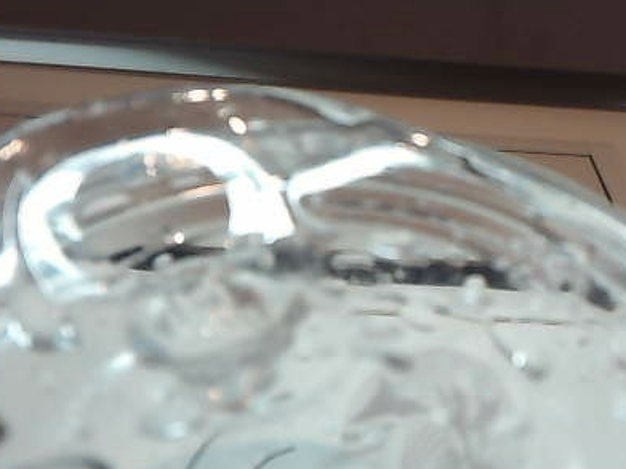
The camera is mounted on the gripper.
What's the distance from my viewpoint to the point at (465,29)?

approximately 321 millimeters

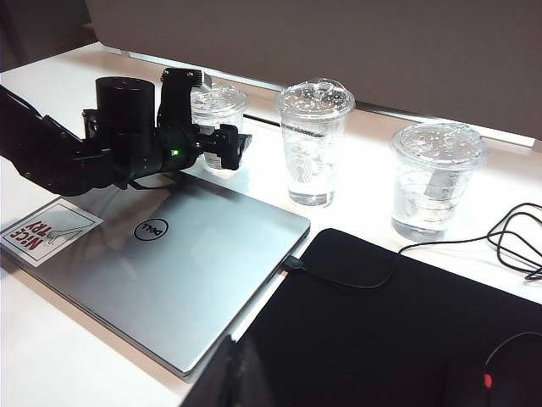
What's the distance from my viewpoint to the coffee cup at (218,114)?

approximately 532 millimeters

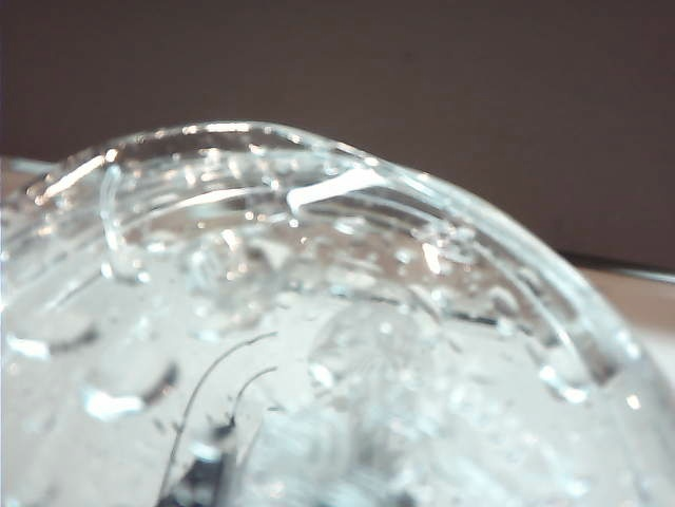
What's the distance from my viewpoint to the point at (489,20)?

approximately 411 millimeters

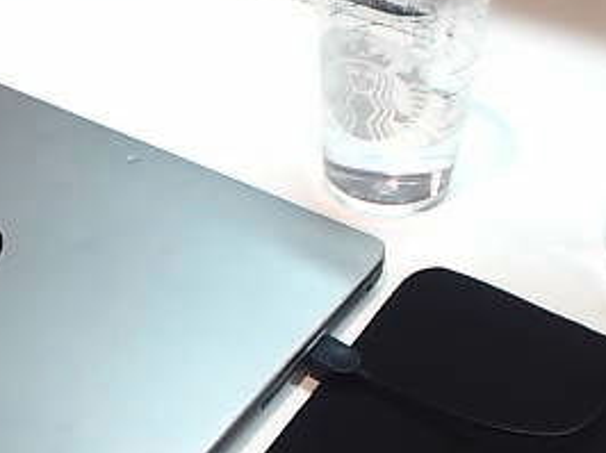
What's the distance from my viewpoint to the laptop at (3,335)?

approximately 419 millimeters

